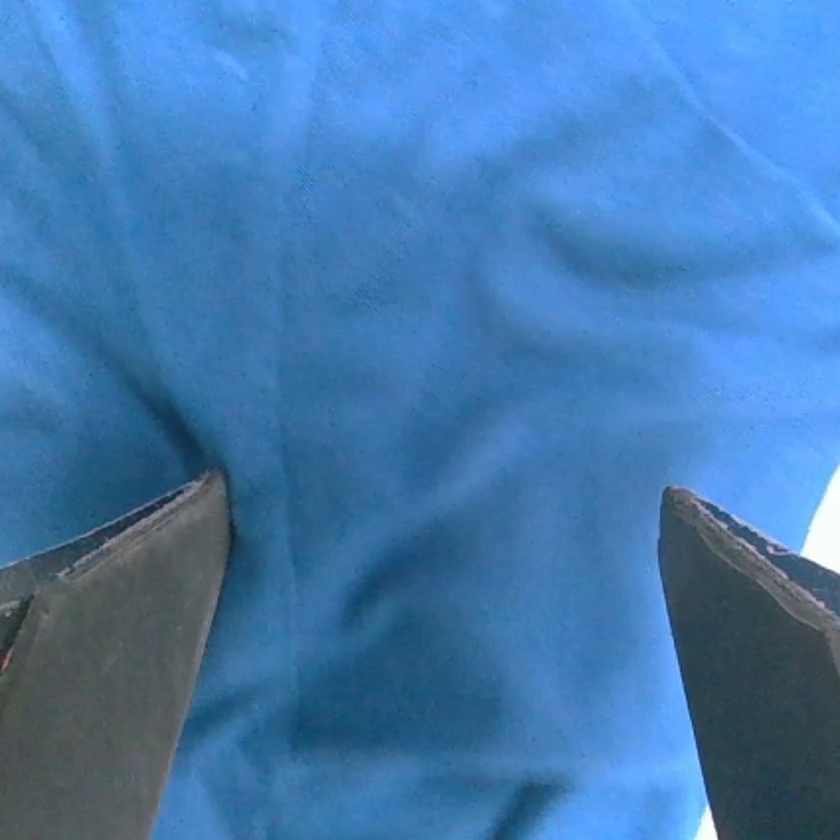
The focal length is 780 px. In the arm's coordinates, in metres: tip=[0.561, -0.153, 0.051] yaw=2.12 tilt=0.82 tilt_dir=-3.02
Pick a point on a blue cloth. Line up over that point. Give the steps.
Blue cloth: pixel (473, 240)
Going straight down, the gripper lands at: (400, 470)
Error right in the picture ~ 0.016 m
Error up in the picture ~ 0.051 m
Picture right, in the arm's axes = (cos(yaw), sin(yaw)) = (cos(2.12), sin(2.12)) = (-0.522, 0.853)
Picture up, in the arm's axes = (-sin(yaw), cos(yaw)) = (-0.853, -0.522)
Move = error right * picture right + error up * picture up = 0.016 * (-0.522, 0.853) + 0.051 * (-0.853, -0.522) = (-0.052, -0.013) m
Target = tip + move = (0.561, -0.153) + (-0.052, -0.013) = (0.509, -0.166) m
Length of the move = sqrt((-0.052)**2 + (-0.013)**2) = 0.054 m
Lined up before moving (within 0.02 m)? 0.054 >= 0.02, so no
